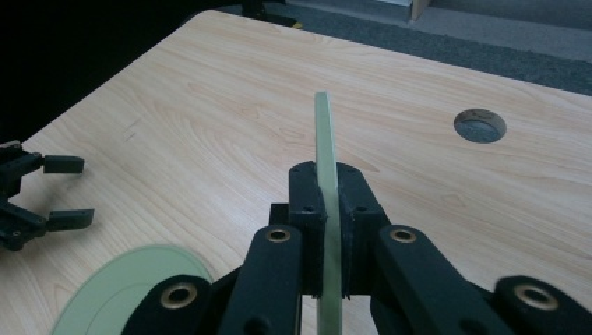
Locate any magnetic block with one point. I don't see any magnetic block in this image.
Does this frame include the plate? (Y/N) Y
how far away is the spot at (59, 257) from the camera in this shot
I need it in centimetres. Tell me briefly. 32.9 centimeters, roughly.
What distance is the spot at (556, 70) from the camera at in centimetres? Tell me briefly. Somewhere near 107.0 centimeters.
